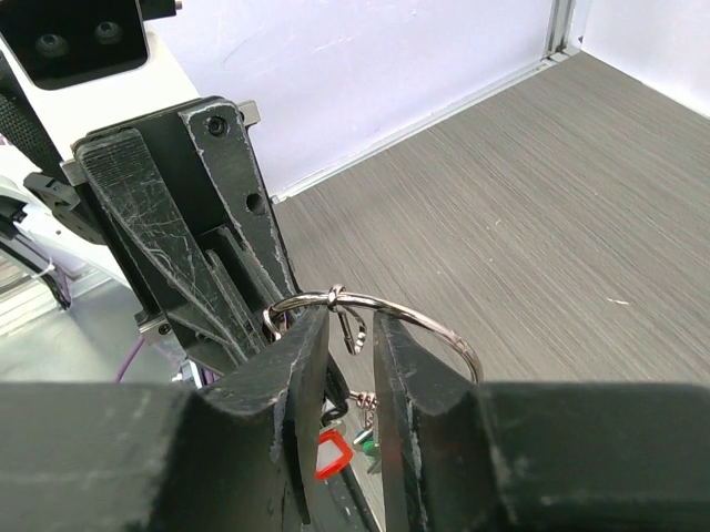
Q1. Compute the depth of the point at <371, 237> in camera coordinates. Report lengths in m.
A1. 0.657 m

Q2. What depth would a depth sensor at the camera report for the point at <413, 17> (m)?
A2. 0.693 m

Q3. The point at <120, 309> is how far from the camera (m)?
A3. 0.675 m

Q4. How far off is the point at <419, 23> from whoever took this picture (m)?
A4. 0.706 m

